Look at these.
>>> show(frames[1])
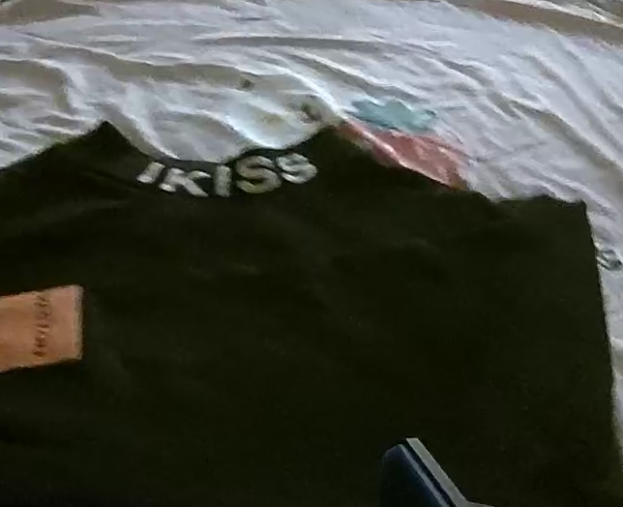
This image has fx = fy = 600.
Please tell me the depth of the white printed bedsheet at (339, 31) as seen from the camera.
45.7 centimetres.

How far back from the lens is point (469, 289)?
25.8 centimetres.

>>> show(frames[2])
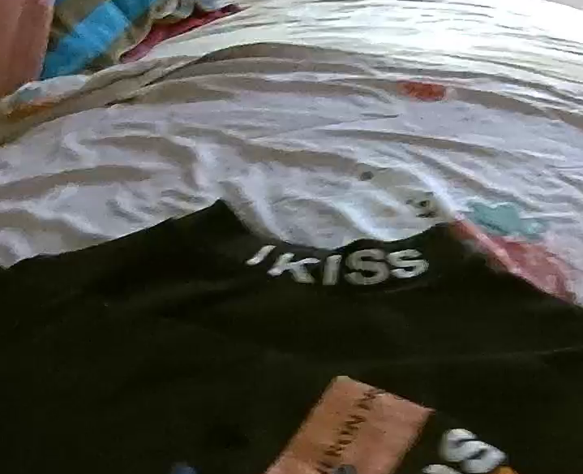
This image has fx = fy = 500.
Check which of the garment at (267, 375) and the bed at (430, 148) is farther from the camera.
The bed.

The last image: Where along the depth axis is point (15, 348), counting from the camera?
22.8 centimetres.

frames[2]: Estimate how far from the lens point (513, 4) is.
113.4 centimetres.

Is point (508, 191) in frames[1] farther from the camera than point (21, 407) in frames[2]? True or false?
True.

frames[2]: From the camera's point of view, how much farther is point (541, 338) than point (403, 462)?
5.2 centimetres.

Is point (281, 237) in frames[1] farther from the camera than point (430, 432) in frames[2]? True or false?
True.

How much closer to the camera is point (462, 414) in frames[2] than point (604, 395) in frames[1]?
3.1 centimetres.

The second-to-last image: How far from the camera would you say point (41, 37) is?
46.1 centimetres.

